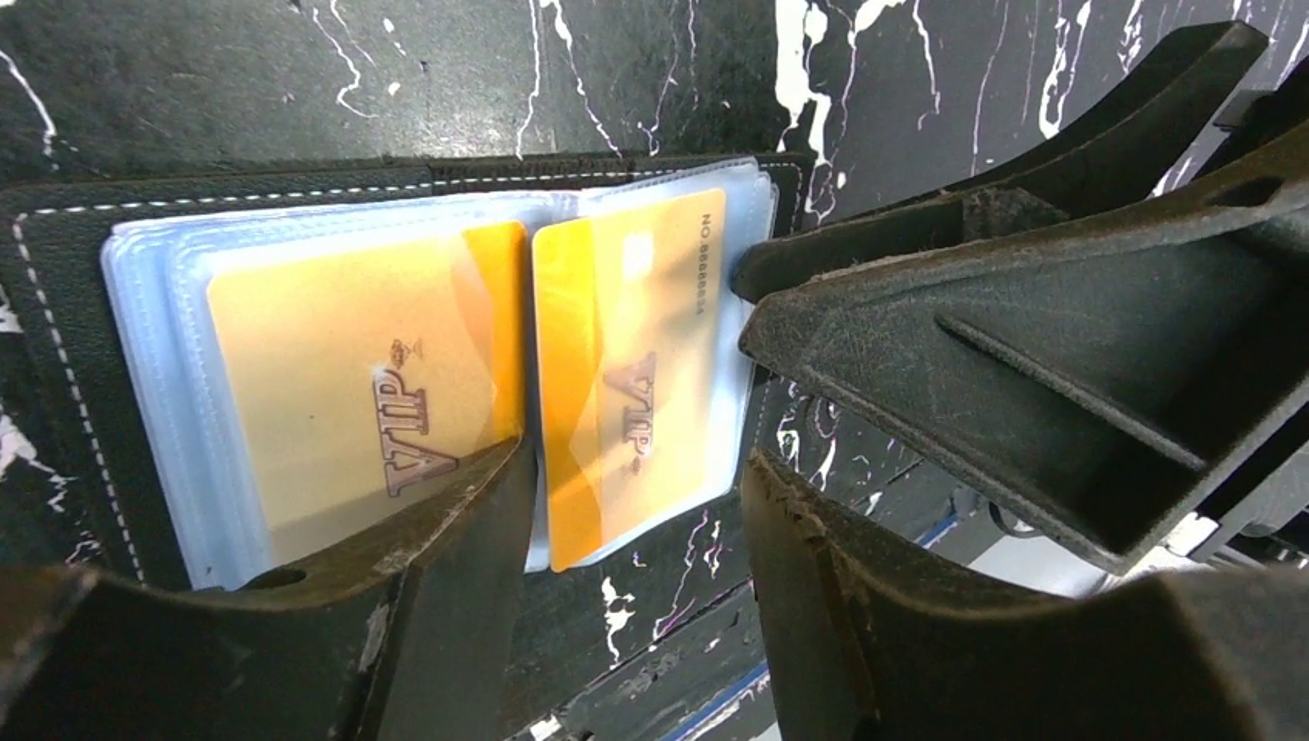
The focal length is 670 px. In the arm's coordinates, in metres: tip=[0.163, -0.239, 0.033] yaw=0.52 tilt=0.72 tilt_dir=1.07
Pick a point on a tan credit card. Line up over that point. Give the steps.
Tan credit card: at (369, 335)
Going straight down, the gripper lands at: (606, 435)
Error right in the image ≈ -0.047 m
Error up in the image ≈ 0.039 m
Image right, in the arm's axes = (cos(yaw), sin(yaw)) = (cos(0.52), sin(0.52)) = (0.868, 0.497)
Image up, in the arm's axes = (-sin(yaw), cos(yaw)) = (-0.497, 0.868)
Move = error right * image right + error up * image up = -0.047 * (0.868, 0.497) + 0.039 * (-0.497, 0.868) = (-0.060, 0.010) m
Target = tip + move = (0.163, -0.239) + (-0.060, 0.010) = (0.103, -0.229) m
Length of the move = sqrt((-0.060)^2 + 0.010^2) = 0.061 m
Lined up already (within 0.02 m)? 0.061 >= 0.02, so no
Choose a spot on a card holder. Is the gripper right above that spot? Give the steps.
Card holder: at (60, 216)
Going straight down, the gripper lands at: (606, 435)
Error right in the image ≈ -0.081 m
Error up in the image ≈ 0.064 m
Image right, in the arm's axes = (cos(yaw), sin(yaw)) = (cos(0.52), sin(0.52)) = (0.868, 0.497)
Image up, in the arm's axes = (-sin(yaw), cos(yaw)) = (-0.497, 0.868)
Move = error right * image right + error up * image up = -0.081 * (0.868, 0.497) + 0.064 * (-0.497, 0.868) = (-0.102, 0.015) m
Target = tip + move = (0.163, -0.239) + (-0.102, 0.015) = (0.061, -0.224) m
Length of the move = sqrt((-0.102)^2 + 0.015^2) = 0.103 m
Lined up (within 0.02 m)? 0.103 >= 0.02, so no
